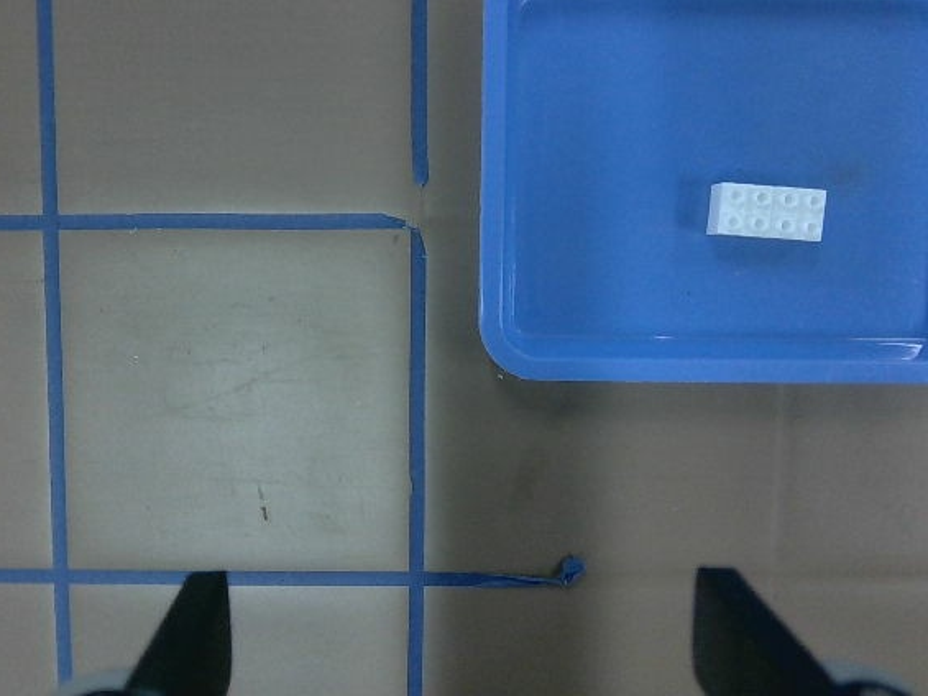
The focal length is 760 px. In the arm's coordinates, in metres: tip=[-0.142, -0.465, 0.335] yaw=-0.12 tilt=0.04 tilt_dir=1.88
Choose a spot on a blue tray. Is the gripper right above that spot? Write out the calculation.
Blue tray: at (659, 68)
Where the gripper would land: (434, 354)
Error right in the image ≈ 0.145 m
Error up in the image ≈ 0.183 m
Image right, in the arm's axes = (cos(yaw), sin(yaw)) = (cos(-0.12), sin(-0.12)) = (0.993, -0.120)
Image up, in the arm's axes = (-sin(yaw), cos(yaw)) = (0.120, 0.993)
Move = error right × image right + error up × image up = 0.145 × (0.993, -0.120) + 0.183 × (0.120, 0.993) = (0.166, 0.164) m
New position = tip + move = (-0.142, -0.465) + (0.166, 0.164) = (0.024, -0.301) m
Distance to move = √(0.166² + 0.164²) = 0.233 m
Lined up (within 0.02 m)? 0.233 ≥ 0.02, so no
